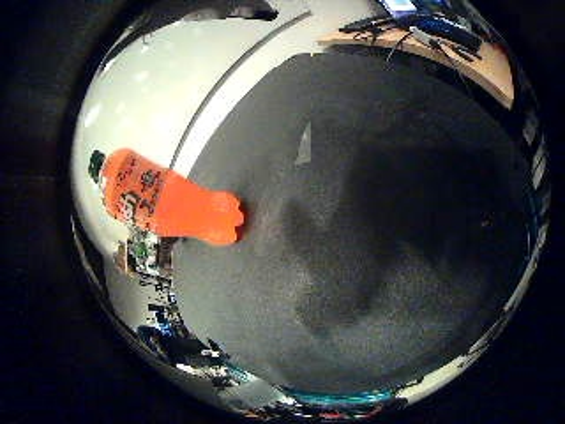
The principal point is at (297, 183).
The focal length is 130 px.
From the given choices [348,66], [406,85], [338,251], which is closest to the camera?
[338,251]

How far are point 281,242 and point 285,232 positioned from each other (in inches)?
0.45

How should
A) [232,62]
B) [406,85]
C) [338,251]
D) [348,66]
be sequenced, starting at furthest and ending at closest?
[232,62], [348,66], [406,85], [338,251]

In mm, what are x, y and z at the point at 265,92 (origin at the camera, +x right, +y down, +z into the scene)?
(-129, -271, 381)

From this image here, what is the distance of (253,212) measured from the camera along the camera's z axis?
0.540 ft

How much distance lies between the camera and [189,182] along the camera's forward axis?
0.118m

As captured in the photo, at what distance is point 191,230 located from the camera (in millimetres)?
107

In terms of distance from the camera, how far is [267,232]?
138 mm

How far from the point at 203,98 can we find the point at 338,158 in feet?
2.895

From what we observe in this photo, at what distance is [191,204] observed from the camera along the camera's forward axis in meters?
0.106

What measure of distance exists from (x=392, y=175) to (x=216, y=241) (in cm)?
20.0

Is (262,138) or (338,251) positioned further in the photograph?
(262,138)

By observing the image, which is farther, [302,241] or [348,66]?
[348,66]

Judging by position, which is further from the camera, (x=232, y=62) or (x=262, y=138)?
(x=232, y=62)

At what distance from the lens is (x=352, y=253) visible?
86mm

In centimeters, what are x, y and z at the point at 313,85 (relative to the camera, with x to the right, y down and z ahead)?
(1.5, -17.1, 22.3)

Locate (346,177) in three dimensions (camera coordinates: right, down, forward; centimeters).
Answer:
(3.6, 0.1, 11.5)

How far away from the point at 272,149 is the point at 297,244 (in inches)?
5.53

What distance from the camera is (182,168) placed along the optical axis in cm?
74.9

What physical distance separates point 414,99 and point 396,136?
5.6 centimetres

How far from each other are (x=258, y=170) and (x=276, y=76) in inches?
16.75

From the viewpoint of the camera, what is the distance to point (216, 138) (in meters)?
0.529

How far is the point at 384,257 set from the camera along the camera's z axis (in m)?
0.074
